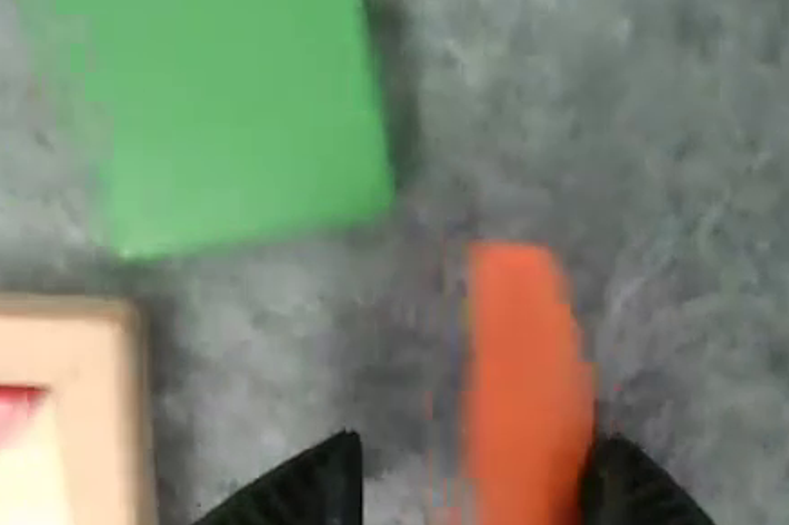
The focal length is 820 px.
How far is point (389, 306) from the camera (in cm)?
11.6
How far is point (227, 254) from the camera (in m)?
0.114
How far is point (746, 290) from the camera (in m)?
0.114
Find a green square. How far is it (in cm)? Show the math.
Pixel: (212, 66)
Edges: (71, 121), (374, 64)
Size in the image = √((374 − 71)² + (121 − 64)²) = 308 px
Actual size ≈ 4.0 cm
Distance from the camera = focal length × actual size ÷ size in the image = 820 × 4.0 ÷ 308 = 10.6 cm
